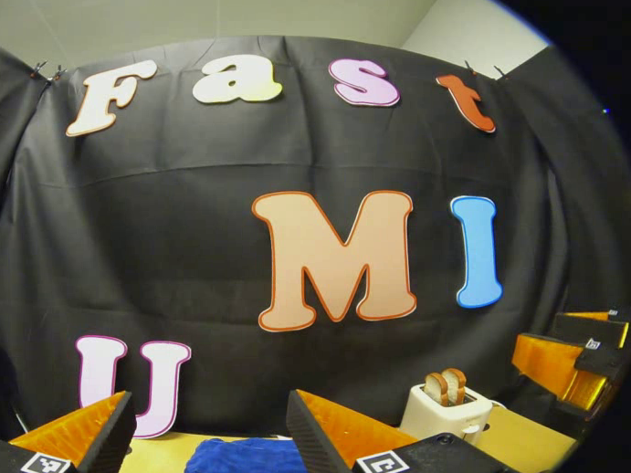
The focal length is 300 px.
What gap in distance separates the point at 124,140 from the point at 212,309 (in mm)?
556

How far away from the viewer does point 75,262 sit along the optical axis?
0.505m

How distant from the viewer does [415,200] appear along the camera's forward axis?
68.1cm

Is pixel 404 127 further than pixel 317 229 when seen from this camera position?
Yes

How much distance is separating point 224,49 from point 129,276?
88.4 cm

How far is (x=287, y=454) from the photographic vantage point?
0.420 m

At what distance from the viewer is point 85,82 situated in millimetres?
676

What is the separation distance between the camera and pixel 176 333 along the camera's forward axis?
0.512 meters

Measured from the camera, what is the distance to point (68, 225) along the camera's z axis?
523mm

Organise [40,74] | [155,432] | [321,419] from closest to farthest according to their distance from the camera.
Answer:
[321,419]
[155,432]
[40,74]

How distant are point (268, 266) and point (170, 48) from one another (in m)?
0.936

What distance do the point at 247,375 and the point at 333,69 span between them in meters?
0.979

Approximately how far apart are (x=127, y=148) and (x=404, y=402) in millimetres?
1008

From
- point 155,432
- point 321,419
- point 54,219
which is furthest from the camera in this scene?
point 54,219

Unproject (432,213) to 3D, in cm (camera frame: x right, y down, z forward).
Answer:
(29.2, -6.9, 67.8)

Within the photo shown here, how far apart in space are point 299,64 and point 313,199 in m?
0.548

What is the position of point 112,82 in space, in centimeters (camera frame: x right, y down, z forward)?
(-61.2, -64.2, 69.7)

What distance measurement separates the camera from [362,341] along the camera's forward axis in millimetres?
589

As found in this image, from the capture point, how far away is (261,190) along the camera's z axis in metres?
0.615

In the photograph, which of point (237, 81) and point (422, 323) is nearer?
point (422, 323)

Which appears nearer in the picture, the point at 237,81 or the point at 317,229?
the point at 317,229

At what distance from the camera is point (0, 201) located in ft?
1.524

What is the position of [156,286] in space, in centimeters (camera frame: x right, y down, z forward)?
(-32.2, 11.5, 52.4)
